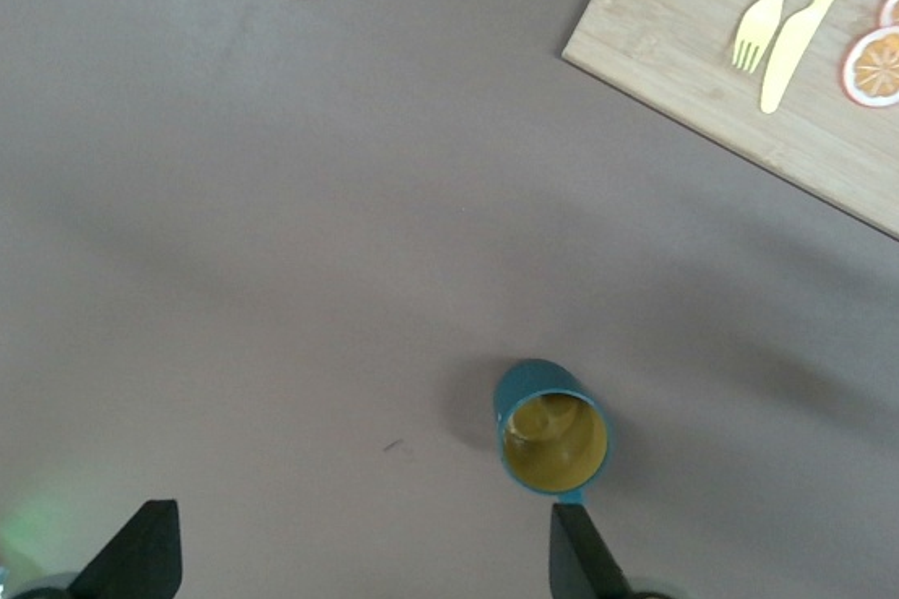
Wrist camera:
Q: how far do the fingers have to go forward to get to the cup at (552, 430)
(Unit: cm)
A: 35.5cm from the fingertips.
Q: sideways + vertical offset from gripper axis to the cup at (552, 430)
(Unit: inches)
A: Shift 5.2in right and 3.1in down.
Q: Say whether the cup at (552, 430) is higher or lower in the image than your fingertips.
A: The cup at (552, 430) is higher in the image.
